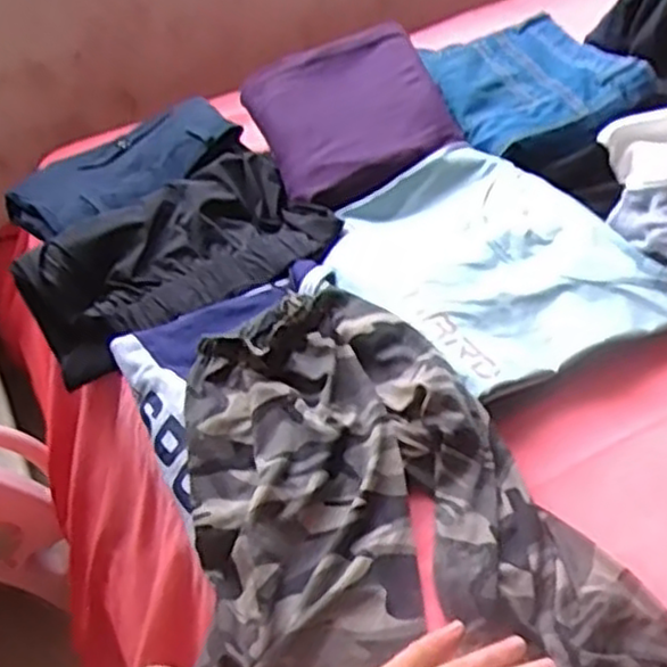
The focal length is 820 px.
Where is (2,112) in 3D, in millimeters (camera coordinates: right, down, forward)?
(-417, -279, 1029)

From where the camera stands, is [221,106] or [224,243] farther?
[221,106]

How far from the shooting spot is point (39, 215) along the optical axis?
85.3cm

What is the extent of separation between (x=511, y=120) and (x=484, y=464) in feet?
1.414

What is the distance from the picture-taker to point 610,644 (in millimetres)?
521

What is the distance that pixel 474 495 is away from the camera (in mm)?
593

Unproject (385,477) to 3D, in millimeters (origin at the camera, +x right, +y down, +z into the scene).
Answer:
(38, 106, 602)

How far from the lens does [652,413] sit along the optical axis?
657 mm

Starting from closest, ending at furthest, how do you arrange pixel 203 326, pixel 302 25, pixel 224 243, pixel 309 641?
pixel 309 641 → pixel 203 326 → pixel 224 243 → pixel 302 25

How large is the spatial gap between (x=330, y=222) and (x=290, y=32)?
55.5cm

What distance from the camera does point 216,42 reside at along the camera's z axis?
1163mm

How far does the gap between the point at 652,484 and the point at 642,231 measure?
0.812 feet

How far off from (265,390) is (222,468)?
70mm

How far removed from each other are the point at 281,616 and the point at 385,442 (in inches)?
5.80

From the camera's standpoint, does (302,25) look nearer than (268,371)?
No

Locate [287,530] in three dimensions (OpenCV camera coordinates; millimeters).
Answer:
(-34, 144, 589)

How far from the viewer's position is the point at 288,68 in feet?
2.944

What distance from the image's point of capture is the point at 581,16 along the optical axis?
3.873 feet

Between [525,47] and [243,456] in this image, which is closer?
[243,456]

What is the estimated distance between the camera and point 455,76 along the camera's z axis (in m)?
0.941

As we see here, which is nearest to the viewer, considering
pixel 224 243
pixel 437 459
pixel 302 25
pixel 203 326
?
pixel 437 459

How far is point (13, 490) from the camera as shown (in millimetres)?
880

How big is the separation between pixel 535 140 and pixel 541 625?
504 millimetres
